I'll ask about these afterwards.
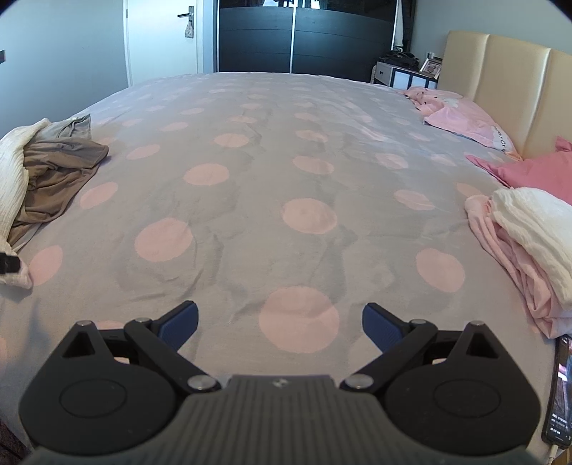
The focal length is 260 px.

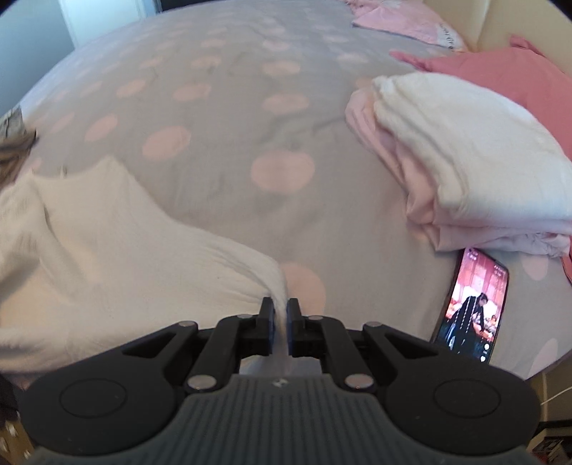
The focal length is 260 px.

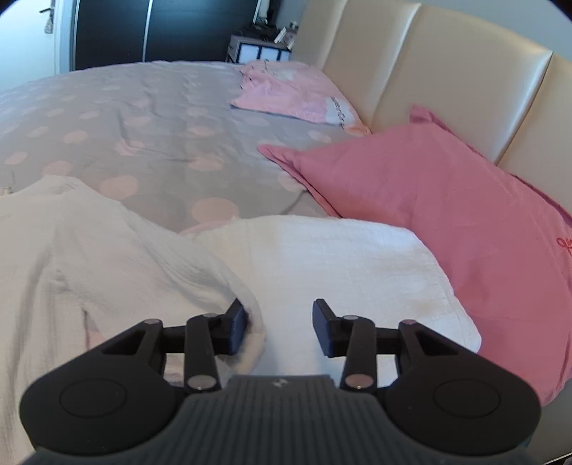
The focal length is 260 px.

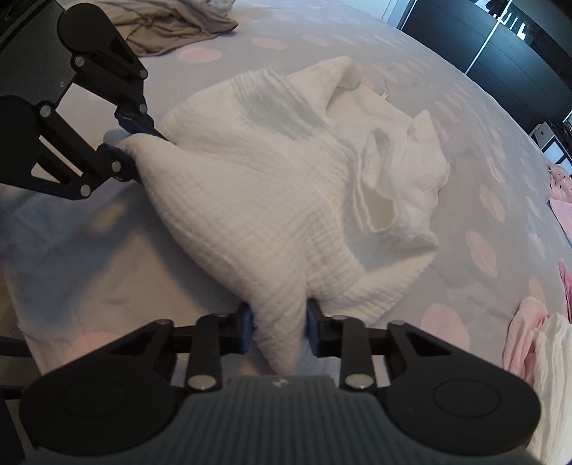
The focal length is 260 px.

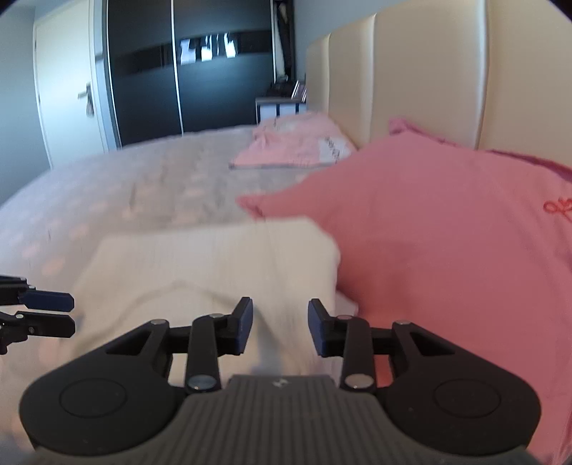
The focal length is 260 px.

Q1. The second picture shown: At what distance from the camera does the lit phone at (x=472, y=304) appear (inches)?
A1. 8.3

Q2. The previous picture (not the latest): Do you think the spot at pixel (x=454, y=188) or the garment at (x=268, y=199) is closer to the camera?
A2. garment at (x=268, y=199)

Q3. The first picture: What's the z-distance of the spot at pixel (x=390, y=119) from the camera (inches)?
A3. 30.2

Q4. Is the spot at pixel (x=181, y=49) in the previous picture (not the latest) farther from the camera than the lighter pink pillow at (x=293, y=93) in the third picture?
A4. Nope.

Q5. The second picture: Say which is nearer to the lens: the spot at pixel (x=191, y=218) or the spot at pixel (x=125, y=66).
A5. spot at pixel (x=191, y=218)

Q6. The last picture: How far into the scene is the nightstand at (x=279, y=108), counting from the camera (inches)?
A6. 63.9

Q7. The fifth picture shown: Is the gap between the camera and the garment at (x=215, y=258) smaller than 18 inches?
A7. Yep.

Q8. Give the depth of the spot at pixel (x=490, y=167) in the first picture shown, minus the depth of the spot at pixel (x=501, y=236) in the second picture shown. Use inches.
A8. 12.9

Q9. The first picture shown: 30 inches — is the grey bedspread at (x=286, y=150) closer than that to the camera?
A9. Yep.

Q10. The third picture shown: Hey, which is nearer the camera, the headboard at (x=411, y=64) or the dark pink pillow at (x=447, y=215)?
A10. dark pink pillow

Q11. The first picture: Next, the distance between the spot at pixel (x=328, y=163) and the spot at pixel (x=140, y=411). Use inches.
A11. 18.3

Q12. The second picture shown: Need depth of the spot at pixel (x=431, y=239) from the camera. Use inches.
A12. 9.8

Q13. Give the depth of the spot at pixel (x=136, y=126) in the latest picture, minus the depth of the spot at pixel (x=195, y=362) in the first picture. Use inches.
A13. 78.7

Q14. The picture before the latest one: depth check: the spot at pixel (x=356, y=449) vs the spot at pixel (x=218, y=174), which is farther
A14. spot at pixel (x=218, y=174)

